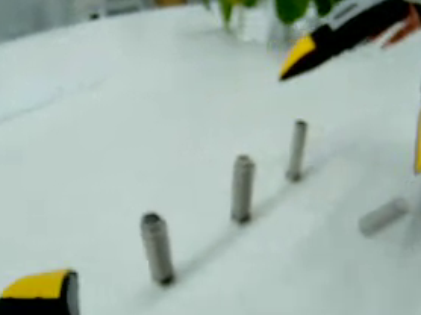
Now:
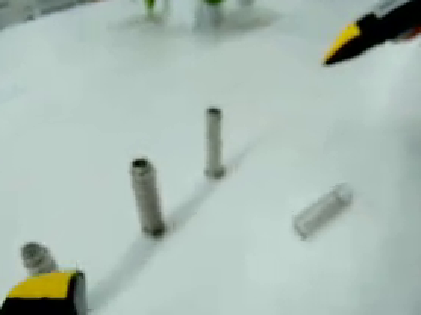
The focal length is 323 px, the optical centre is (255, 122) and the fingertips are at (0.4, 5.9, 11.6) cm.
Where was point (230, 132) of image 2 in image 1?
[314, 141]
